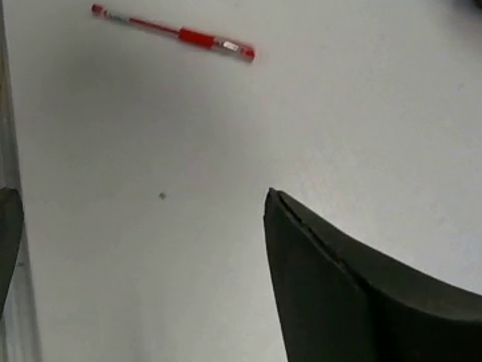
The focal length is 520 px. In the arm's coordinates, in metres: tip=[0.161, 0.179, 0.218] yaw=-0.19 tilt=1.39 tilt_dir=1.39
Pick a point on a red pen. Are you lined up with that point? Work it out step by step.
Red pen: at (188, 36)
Where the gripper would land, going straight down: (180, 329)
Offset right in the image ≈ 0.010 m
Offset up in the image ≈ 0.230 m
Image right, in the arm's axes = (cos(yaw), sin(yaw)) = (cos(-0.19), sin(-0.19)) = (0.982, -0.189)
Image up, in the arm's axes = (-sin(yaw), cos(yaw)) = (0.189, 0.982)
Move = offset right * image right + offset up * image up = 0.010 * (0.982, -0.189) + 0.230 * (0.189, 0.982) = (0.053, 0.224) m
New position = tip + move = (0.161, 0.179) + (0.053, 0.224) = (0.214, 0.403) m
Distance to move = sqrt(0.053^2 + 0.224^2) = 0.230 m
Lined up (within 0.02 m)? 0.230 >= 0.02, so no
